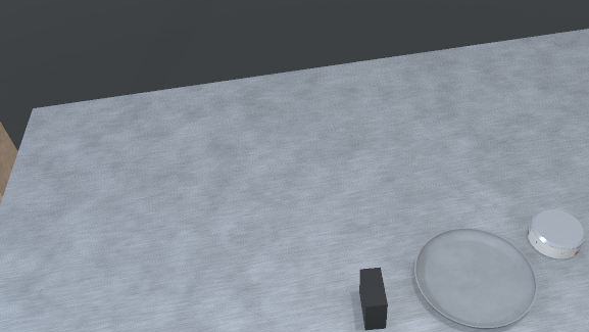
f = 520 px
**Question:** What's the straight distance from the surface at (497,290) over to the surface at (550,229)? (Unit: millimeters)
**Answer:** 144 millimetres

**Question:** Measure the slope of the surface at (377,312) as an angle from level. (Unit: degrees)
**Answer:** 90 degrees

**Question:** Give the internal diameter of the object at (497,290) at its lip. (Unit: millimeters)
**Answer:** 183 millimetres

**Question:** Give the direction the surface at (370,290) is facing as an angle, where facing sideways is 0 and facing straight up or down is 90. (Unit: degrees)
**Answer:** 89 degrees

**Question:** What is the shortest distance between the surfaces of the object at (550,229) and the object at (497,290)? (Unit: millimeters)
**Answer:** 33 millimetres

